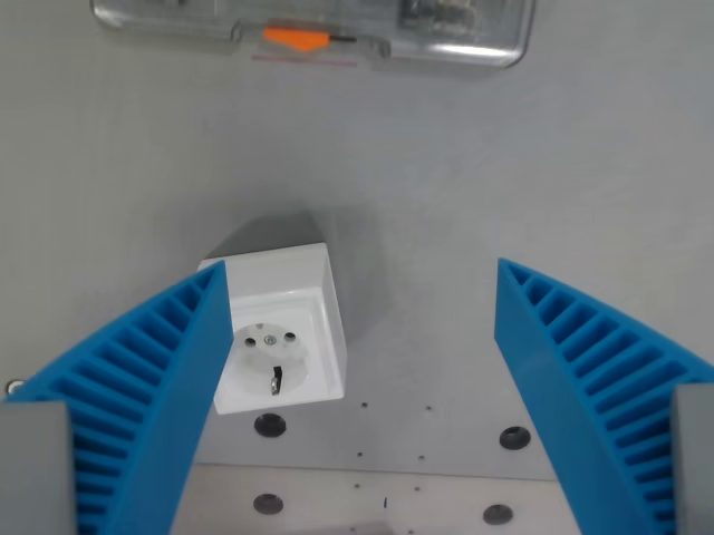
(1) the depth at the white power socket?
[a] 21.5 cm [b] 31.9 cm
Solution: [b]
